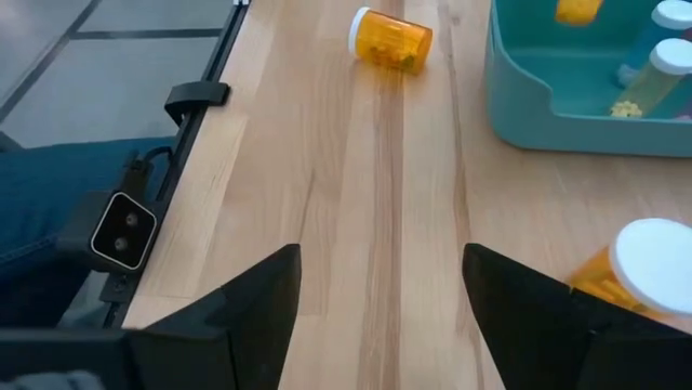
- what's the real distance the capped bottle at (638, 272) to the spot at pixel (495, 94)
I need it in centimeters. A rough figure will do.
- 14 centimeters.
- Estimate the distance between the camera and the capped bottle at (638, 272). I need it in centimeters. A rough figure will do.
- 16 centimeters.
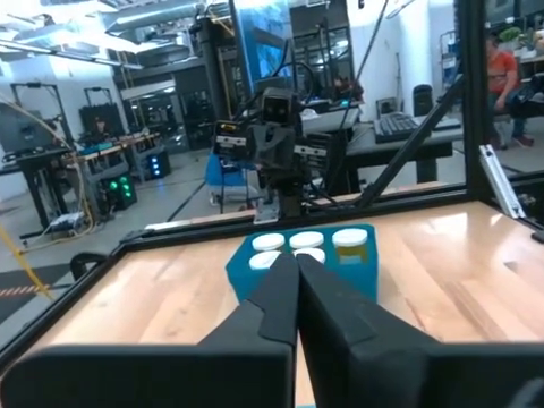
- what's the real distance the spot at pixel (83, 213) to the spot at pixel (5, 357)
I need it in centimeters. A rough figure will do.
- 430 centimeters.
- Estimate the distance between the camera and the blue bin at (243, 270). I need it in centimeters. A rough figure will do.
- 46 centimeters.
